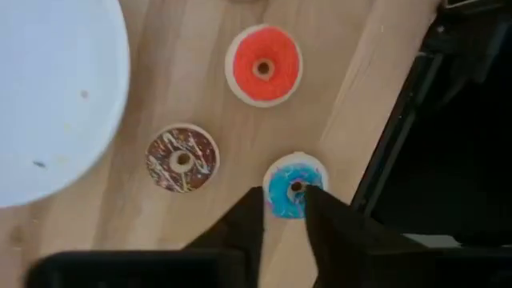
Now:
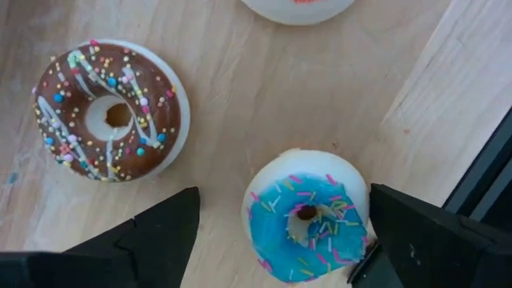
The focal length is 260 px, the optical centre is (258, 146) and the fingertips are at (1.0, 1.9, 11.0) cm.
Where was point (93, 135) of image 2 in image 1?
[174, 170]
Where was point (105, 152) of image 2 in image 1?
[181, 178]
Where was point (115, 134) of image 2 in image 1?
[184, 168]
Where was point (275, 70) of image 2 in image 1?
[260, 126]
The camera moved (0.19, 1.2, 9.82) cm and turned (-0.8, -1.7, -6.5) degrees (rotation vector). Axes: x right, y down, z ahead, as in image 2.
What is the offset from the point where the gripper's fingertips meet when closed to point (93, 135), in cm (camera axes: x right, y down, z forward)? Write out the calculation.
Match in image 1: (174, 170)
Lens distortion: small
Corrected for the turn = (174, 170) rotated by (0.8, 1.7, 6.5) degrees = (181, 157)
Parallax in x = 181 − 93 = 88 px
Pixels from centre = 181 − 258 = -77 px
Depth = (focal length × move right − pixels from centre × move ahead) ÷ parallax = (260 × 0.19 − (-77) × 9.82) ÷ 88 = (49.4 − (-756.14)) ÷ 88 = 805.54 ÷ 88 = 9.2 cm
Right of the camera = (x − centre x) × depth ÷ focal length = (93 − 258) × 9.2 ÷ 260 = -5.8 cm
Down from the camera = (y − centre y) × depth ÷ focal length = (135 − 146) × 9.2 ÷ 260 = -0.4 cm
Offset = (right, down, depth) − fingertips = (-5.8, -0.4, 9.2) − (1.0, 1.9, 11.0) = (-6.8, -2.3, -1.8) cm
Between the fingers? no
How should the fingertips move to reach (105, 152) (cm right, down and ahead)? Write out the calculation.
Match in image 1: (181, 178)
Lens distortion: small
Corrected for the turn = (181, 178) rotated by (0.8, 1.7, 6.5) degrees = (187, 166)
Parallax in x = 187 − 105 = 82 px
Pixels from centre = 187 − 258 = -71 px
Depth = (focal length × move right − pixels from centre × move ahead) ÷ parallax = (260 × 0.19 − (-71) × 9.82) ÷ 82 = (49.4 − (-697.22)) ÷ 82 = 746.62 ÷ 82 = 9.1 cm
Right of the camera = (x − centre x) × depth ÷ focal length = (105 − 258) × 9.1 ÷ 260 = -5.4 cm
Down from the camera = (y − centre y) × depth ÷ focal length = (152 − 146) × 9.1 ÷ 260 = 0.2 cm
Offset = (right, down, depth) − fingertips = (-5.4, 0.2, 9.1) − (1.0, 1.9, 11.0) = (-6.4, -1.7, -1.9) cm
Between the fingers? no
